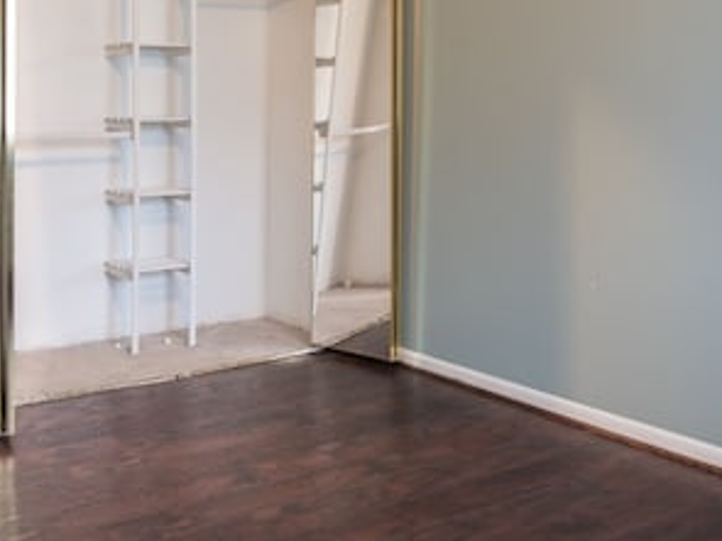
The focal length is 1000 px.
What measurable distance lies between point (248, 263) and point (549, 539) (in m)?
2.59

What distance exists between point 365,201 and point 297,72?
2.49 ft

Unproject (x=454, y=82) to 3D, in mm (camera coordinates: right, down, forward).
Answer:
(372, -764, 4020)

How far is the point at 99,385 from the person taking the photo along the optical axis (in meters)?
3.90

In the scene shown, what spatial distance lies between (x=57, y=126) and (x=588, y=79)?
226 cm

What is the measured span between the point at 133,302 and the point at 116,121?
2.65 ft

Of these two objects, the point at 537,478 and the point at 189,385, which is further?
the point at 189,385

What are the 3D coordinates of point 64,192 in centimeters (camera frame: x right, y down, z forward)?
(-132, -35, 432)

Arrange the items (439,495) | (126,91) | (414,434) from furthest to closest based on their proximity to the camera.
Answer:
(126,91) > (414,434) > (439,495)

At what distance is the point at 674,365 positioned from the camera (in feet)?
11.1

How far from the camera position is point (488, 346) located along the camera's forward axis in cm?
401

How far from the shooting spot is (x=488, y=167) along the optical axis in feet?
12.8

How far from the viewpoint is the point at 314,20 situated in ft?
14.6

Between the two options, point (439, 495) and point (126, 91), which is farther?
point (126, 91)

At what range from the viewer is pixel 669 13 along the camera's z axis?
3239mm

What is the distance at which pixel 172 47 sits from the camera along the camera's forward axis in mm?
4321

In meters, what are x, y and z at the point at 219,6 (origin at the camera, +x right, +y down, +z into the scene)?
(-0.68, -1.26, 4.64)

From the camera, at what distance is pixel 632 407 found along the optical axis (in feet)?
11.5

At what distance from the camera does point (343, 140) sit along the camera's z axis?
4371mm

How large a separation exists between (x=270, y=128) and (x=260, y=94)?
0.58 ft

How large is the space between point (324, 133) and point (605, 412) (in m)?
1.70

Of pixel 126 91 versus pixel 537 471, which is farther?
pixel 126 91

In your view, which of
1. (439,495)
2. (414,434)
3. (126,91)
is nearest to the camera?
(439,495)
